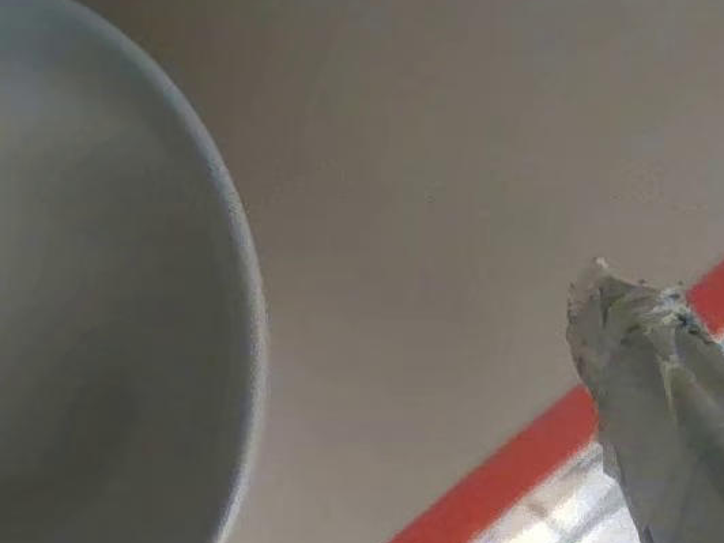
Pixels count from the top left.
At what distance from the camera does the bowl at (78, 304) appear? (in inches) Somewhere near 6in.
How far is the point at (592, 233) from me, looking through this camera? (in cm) The point at (592, 233) sits about 17cm away.
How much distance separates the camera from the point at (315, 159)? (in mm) It's 176mm away.
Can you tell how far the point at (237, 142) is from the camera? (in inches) 7in or so.
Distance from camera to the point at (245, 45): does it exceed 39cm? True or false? false
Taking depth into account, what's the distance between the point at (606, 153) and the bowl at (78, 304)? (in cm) Straight line: 10cm.
